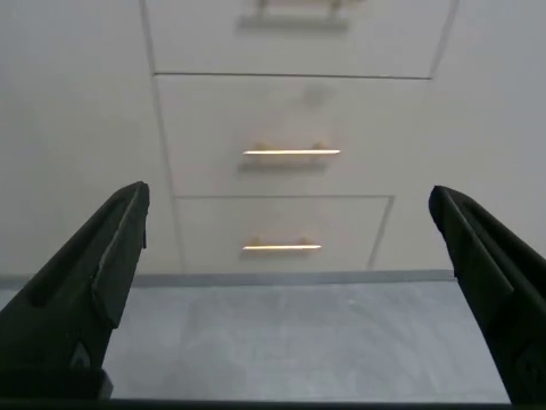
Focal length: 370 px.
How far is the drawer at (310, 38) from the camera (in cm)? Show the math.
Physical size ≈ 38.3 cm
Opposite edges: (152, 38), (439, 38)
Apparent size = 439 - 152 = 287 px
Depth = focal length × physical size / apparent size = 370 × 38.3 / 287 = 49.4 cm
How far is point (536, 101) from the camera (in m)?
0.576
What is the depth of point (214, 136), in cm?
57.3
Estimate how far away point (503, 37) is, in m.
0.509
